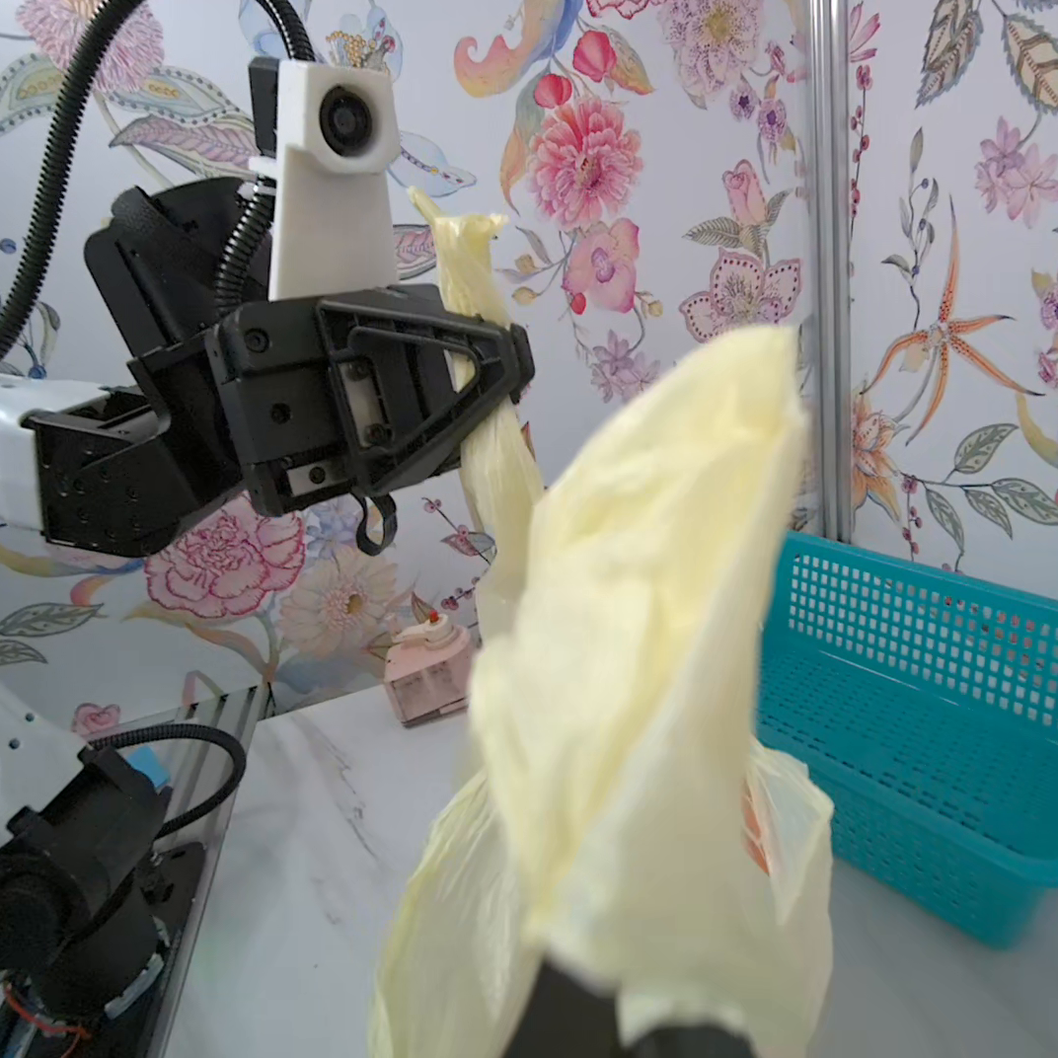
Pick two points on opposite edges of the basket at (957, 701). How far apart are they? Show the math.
True span ≈ 25.3 cm
Edge pixels: (899, 890), (981, 583)
Apparent span = √((981 - 899)² + (890 - 583)²) = 318 px
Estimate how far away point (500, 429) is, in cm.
20.7
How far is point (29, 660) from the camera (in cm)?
68.2
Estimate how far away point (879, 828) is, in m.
0.41
